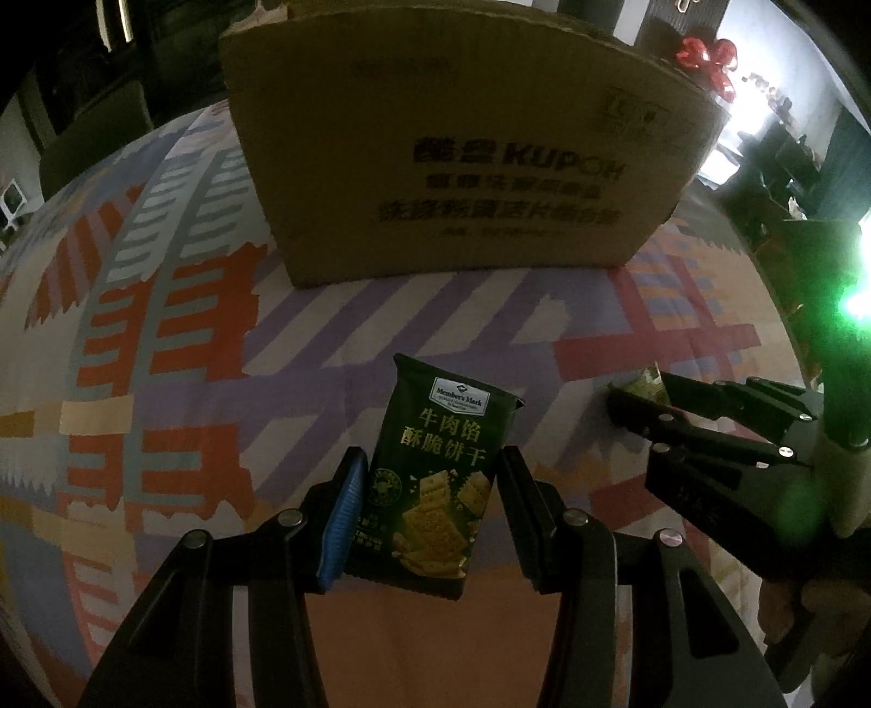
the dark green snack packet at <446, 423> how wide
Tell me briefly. Probably around 1.7 in.
